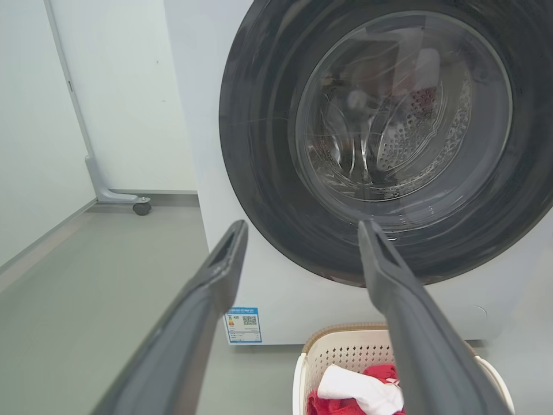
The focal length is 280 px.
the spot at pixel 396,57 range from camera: 36cm
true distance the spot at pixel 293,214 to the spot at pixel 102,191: 115cm
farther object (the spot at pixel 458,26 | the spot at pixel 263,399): The spot at pixel 263,399
